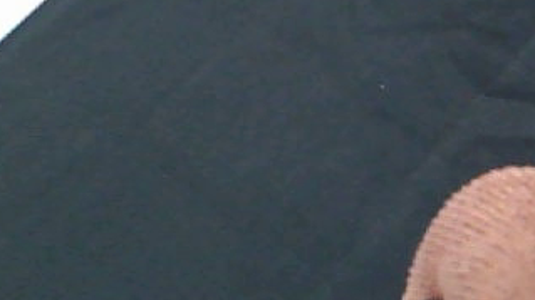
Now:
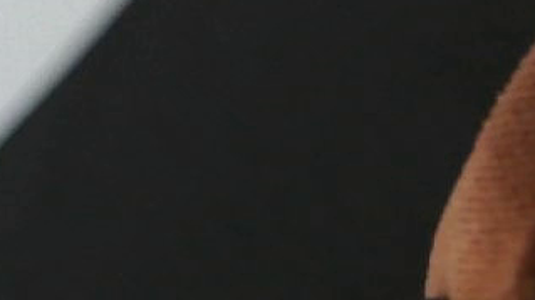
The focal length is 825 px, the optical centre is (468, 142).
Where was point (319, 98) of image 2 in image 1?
[47, 249]
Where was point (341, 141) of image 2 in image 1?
[64, 280]
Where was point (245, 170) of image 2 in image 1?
out of view
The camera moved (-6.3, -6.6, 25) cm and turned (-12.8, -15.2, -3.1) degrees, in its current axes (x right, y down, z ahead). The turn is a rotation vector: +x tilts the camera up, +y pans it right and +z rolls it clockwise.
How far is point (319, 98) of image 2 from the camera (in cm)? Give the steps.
Match in image 1: (47, 249)
Lens distortion: too large to triangulate
Estimated depth ≈ 58.6 cm
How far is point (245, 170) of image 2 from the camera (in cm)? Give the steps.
Match in image 1: out of view, so can't triangulate
Estimated depth ≈ 59.6 cm
